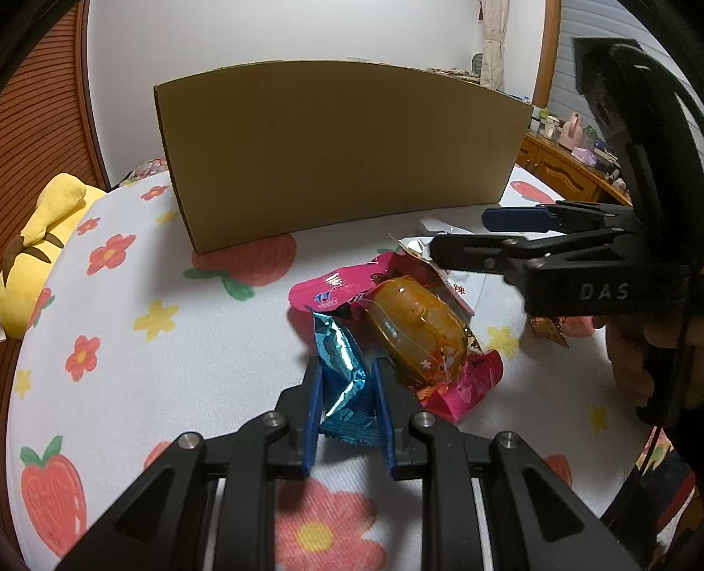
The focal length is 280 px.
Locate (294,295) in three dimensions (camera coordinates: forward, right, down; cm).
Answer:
(14.4, -3.0, 0.5)

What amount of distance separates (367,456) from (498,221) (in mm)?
180

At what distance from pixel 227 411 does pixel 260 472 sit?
66 mm

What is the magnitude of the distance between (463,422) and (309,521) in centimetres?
8.2

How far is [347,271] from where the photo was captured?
0.153 meters

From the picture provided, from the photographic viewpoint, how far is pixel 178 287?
0.155 m

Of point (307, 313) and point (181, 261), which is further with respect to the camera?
point (181, 261)

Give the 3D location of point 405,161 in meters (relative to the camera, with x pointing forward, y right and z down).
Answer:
(0.189, 0.040, -0.092)

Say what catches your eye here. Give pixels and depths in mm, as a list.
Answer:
- orange sealed snack (413, 334): 109 mm
- tablecloth (124, 337): 123 mm
- pink packet (458, 388): 103 mm
- cardboard box (340, 148): 162 mm
- blue foil candy (340, 370): 101 mm

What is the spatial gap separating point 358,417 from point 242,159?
0.147 meters

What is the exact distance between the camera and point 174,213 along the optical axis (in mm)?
215

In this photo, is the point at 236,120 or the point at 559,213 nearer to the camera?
the point at 236,120

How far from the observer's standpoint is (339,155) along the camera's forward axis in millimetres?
166

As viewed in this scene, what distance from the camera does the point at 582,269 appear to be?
71mm

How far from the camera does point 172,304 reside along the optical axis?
0.476ft

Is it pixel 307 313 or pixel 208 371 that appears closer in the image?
pixel 208 371

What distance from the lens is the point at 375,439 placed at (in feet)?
0.313

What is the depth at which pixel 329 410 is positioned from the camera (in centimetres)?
9.2
